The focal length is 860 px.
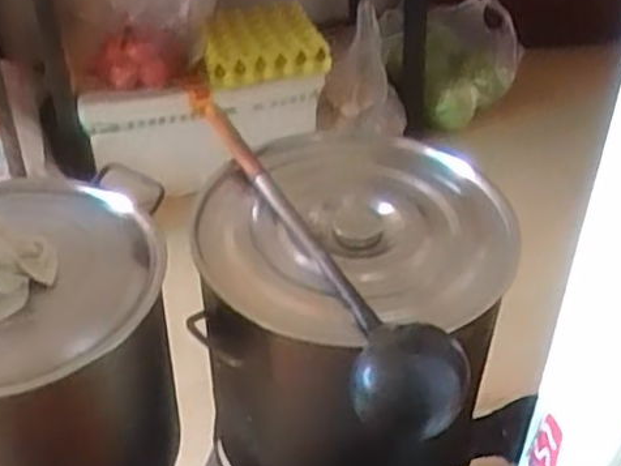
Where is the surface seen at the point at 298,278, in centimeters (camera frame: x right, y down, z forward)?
(-1.5, 5.5, 105.1)

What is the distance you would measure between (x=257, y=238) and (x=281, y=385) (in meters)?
0.196

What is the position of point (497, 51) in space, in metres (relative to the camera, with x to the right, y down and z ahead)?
(0.485, -0.469, 2.226)

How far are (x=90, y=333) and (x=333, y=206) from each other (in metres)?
0.356

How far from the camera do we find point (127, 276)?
3.085ft

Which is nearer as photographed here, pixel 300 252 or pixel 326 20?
pixel 300 252

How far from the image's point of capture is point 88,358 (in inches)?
34.02

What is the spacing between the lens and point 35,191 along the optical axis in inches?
41.49

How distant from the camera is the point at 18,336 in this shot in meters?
0.876

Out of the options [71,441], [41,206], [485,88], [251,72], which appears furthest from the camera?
[485,88]

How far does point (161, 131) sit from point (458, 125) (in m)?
0.757

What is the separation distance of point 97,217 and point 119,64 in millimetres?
1033

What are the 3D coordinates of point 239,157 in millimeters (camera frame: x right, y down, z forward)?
(-94, -100, 1152)

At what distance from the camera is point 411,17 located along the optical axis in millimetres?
2179

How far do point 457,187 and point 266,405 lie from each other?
1.208ft

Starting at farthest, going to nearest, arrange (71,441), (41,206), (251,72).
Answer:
(251,72)
(41,206)
(71,441)

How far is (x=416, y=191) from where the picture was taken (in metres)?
1.101

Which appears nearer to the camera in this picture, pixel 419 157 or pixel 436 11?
pixel 419 157

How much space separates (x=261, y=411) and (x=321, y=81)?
1.169 m

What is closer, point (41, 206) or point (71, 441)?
point (71, 441)

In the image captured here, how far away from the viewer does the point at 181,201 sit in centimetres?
214.7

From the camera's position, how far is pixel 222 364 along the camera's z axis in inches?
39.74

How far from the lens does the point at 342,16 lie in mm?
2394
